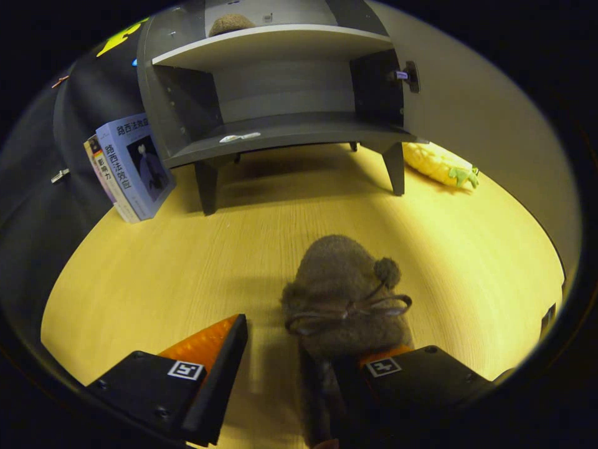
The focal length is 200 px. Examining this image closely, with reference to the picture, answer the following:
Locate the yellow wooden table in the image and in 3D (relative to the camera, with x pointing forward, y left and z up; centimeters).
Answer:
(180, 262), at (24.7, 16.4, -6.0)

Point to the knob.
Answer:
(410, 75)

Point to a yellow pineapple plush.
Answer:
(439, 165)

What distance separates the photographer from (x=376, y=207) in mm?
295

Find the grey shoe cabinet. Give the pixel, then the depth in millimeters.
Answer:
(280, 125), 290 millimeters

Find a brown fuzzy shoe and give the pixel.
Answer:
[342,293]

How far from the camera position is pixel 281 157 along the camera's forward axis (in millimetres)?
502

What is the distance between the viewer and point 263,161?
0.492 metres

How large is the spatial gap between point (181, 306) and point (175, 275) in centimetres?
5.7

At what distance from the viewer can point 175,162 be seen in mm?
227

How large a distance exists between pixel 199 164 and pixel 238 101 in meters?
0.279

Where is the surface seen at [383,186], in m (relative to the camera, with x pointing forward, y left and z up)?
(0.342, -0.152, 0.078)

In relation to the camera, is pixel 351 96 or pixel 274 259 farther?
pixel 351 96

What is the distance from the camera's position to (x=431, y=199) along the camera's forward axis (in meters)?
0.299

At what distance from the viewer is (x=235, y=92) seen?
385mm

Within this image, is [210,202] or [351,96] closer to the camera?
[210,202]

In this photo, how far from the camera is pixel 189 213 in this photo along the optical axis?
0.343m

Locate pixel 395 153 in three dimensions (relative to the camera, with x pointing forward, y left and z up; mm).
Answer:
(277, -151, 127)

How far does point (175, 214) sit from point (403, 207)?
1.341 feet

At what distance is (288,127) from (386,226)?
0.209 meters

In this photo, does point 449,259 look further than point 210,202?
No

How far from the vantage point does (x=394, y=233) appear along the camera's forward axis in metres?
0.247
